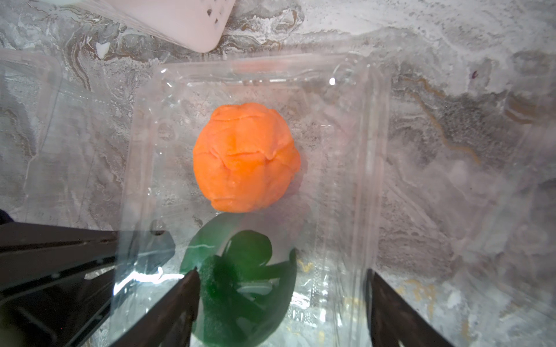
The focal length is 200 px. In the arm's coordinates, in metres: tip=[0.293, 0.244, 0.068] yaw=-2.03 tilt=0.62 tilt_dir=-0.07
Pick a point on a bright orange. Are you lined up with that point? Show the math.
Bright orange: pixel (246, 154)
Where the gripper would land, going straight down: (298, 249)
Error right in the image: about -0.022 m
Error up in the image: about 0.060 m
Image right, in the arm's axes = (cos(yaw), sin(yaw)) = (cos(-2.03), sin(-2.03)) = (-0.443, -0.896)
Image up, in the arm's axes = (-sin(yaw), cos(yaw)) = (0.896, -0.443)
Move = error right * image right + error up * image up = -0.022 * (-0.443, -0.896) + 0.060 * (0.896, -0.443) = (0.064, -0.007) m
Goal = tip + move = (0.293, 0.244) + (0.064, -0.007) = (0.357, 0.237) m
Distance to move = sqrt(0.064^2 + (-0.007)^2) = 0.064 m
Lined up (within 0.02 m)? 0.064 >= 0.02, so no
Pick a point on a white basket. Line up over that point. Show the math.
White basket: pixel (186, 22)
Where the gripper would land, going straight down: (298, 249)
Error right in the image: about -0.066 m
Error up in the image: about 0.146 m
Image right, in the arm's axes = (cos(yaw), sin(yaw)) = (cos(-2.03), sin(-2.03)) = (-0.443, -0.896)
Image up, in the arm's axes = (-sin(yaw), cos(yaw)) = (0.896, -0.443)
Move = error right * image right + error up * image up = -0.066 * (-0.443, -0.896) + 0.146 * (0.896, -0.443) = (0.160, -0.006) m
Goal = tip + move = (0.293, 0.244) + (0.160, -0.006) = (0.453, 0.238) m
Distance to move = sqrt(0.160^2 + (-0.006)^2) = 0.160 m
Lined up before moving (within 0.02 m)? 0.160 >= 0.02, so no
